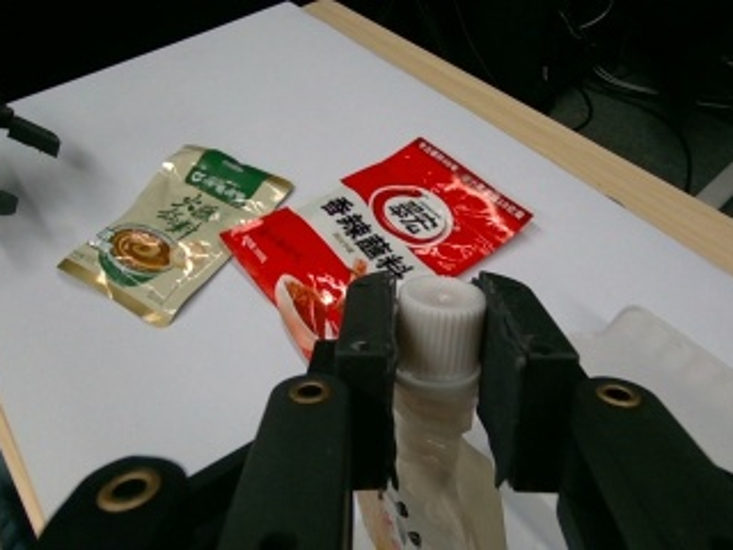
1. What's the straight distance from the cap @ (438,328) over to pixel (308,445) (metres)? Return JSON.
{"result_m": 0.04}
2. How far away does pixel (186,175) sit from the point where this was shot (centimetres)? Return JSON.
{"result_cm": 49}
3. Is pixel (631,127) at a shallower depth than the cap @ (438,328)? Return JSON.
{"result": false}
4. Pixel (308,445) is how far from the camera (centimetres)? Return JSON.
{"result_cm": 6}
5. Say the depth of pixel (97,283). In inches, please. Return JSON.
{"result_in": 16}
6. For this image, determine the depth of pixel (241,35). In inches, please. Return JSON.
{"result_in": 26}
